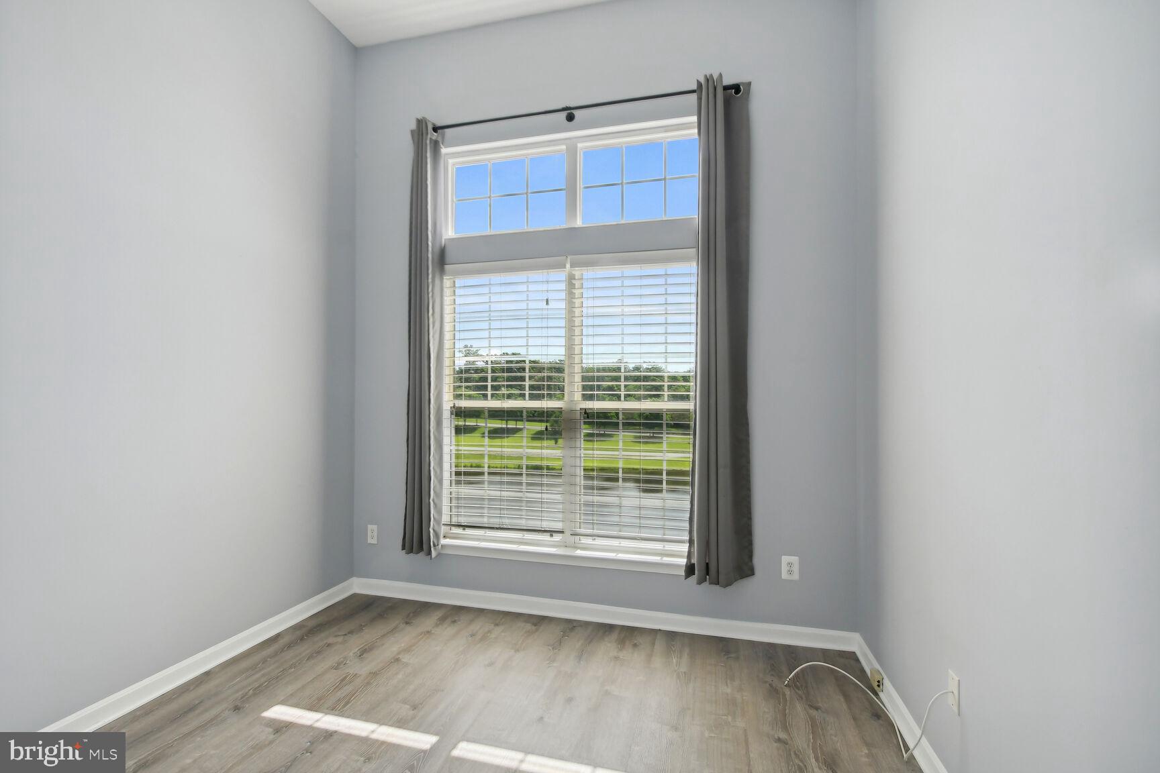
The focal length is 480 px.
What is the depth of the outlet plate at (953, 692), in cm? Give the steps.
Opposite edges: (954, 672), (954, 711)
Actual size: about 12.3 cm
Size in pixels = 711 - 672 = 39 px
Distance from the camera = focal length * actual size / size in pixels = 480 * 12.3 / 39 = 151.4 cm
